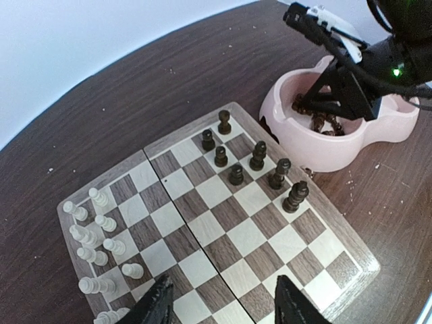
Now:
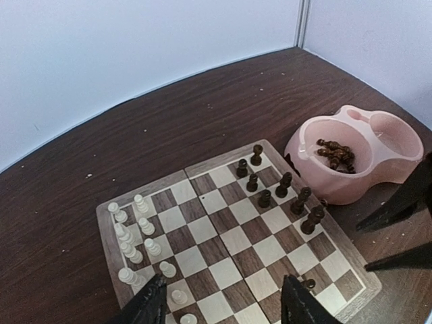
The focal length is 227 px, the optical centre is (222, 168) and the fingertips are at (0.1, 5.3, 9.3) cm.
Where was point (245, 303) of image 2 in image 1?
[223, 301]
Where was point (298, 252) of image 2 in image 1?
[280, 236]
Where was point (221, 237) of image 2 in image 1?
[189, 226]
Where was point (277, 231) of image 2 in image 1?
[254, 213]
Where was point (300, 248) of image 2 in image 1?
[283, 231]
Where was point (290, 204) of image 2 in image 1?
[268, 178]
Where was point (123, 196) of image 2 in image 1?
[82, 190]
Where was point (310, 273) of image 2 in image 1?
[296, 260]
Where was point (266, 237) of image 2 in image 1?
[241, 221]
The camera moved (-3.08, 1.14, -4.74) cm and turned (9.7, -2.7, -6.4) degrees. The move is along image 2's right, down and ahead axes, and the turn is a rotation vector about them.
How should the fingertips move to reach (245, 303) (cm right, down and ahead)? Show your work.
Match in image 1: (223, 301)
Lens distortion: noticeable, but triangulation still works here
Corrected for the turn = (223, 301) rotated by (-9.7, 2.7, 6.4) degrees = (215, 359)
Disparity in y = 359 - 303 = 56 px
Pixels from centre = 359 - 168 = 191 px
Depth = (focal length * move down - pixels from centre * move ahead) / disparity = (227 * 1.14 - 191 * (-4.74)) / 56 = (258.78 - (-905.34)) / 56 = 1164.12 / 56 = 20.8 cm
Right of the camera ~ 2.4 cm
Down from the camera ~ 14.1 cm
Offset = (right, down, depth) - fingertips = (2.4, 14.1, 20.8) - (0.1, 5.3, 9.3) = (2.3, 8.8, 11.5) cm
Between the fingers? no
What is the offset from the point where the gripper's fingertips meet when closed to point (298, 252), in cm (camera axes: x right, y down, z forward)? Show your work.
Match in image 1: (280, 236)
Lens distortion: too large to triangulate
Depth ~ 24.9 cm
Right of the camera ~ 9.1 cm
Down from the camera ~ 10.1 cm
Offset = (right, down, depth) - fingertips = (9.1, 10.1, 24.9) - (0.1, 5.3, 9.3) = (9.0, 4.8, 15.6) cm
Between the fingers? no
